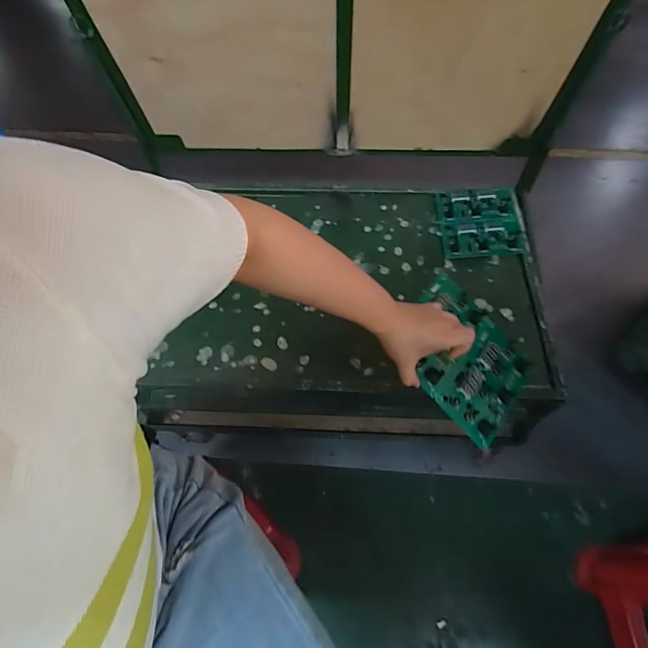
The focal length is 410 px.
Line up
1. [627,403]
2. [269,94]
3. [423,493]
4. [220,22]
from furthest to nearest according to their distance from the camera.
1. [627,403]
2. [423,493]
3. [269,94]
4. [220,22]

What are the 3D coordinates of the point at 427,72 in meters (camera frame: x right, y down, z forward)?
(0.187, -0.456, 0.752)

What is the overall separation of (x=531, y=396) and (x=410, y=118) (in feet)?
1.94

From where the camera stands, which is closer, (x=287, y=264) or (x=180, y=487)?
(x=287, y=264)

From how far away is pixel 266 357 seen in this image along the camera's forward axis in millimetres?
804

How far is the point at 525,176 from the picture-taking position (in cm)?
100.6

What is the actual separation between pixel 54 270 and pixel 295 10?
681mm

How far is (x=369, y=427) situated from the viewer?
95.2 cm

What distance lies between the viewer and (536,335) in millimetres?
828

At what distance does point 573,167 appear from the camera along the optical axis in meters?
1.60

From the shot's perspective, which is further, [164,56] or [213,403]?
[213,403]

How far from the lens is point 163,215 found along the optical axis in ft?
0.81

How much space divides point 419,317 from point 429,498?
2.152 ft

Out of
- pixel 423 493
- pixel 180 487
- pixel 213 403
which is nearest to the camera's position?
pixel 180 487

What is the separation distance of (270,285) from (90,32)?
2.038 ft

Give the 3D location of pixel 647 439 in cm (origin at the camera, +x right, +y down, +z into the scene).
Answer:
(79.4, 28.4, 102.1)

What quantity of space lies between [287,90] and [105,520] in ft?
2.59

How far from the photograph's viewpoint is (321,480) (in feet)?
3.33

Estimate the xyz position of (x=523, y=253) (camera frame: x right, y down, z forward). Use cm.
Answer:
(43.7, -15.5, 91.0)

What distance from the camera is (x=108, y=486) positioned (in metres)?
0.20

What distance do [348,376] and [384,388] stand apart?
0.07 metres

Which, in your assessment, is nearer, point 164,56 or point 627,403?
point 164,56

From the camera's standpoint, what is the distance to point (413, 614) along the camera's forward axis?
0.89 meters
